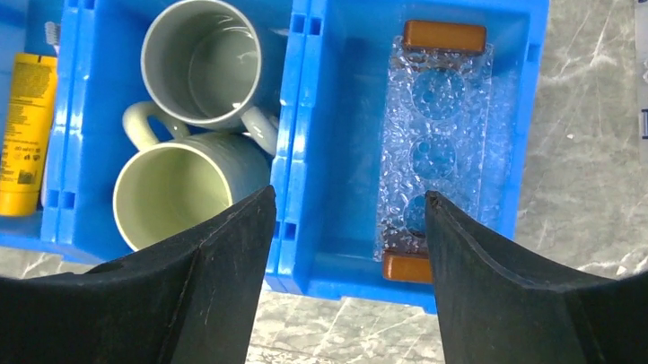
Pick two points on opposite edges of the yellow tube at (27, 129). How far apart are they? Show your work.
Physical size ~ 14.8 cm
Endpoints: (16, 215), (38, 55)
Size in pixels = sqrt((38 - 16)**2 + (215 - 55)**2) = 162 px
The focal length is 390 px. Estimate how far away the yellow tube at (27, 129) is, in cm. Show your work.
Distance = focal length * physical size / size in pixels = 390 * 14.8 / 162 = 35.6 cm
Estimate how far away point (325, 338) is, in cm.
37.2
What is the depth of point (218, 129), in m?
0.31
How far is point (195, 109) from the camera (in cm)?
34.1
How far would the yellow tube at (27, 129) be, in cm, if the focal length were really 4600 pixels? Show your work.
Distance = focal length * physical size / size in pixels = 4600 * 14.8 / 162 = 420.2 cm
